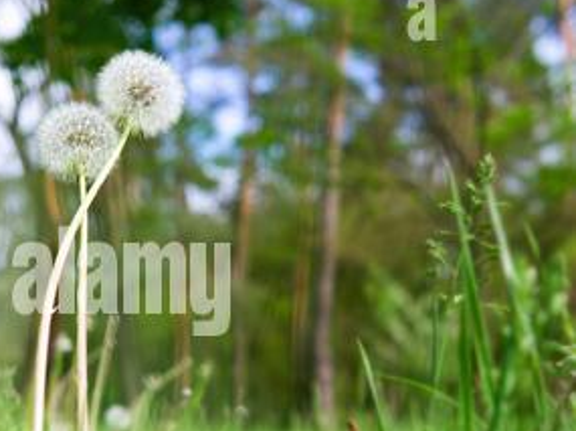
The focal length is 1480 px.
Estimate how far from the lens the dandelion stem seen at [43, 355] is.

Around 663 mm

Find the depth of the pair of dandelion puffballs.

Around 756 mm

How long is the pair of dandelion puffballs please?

Around 82 mm

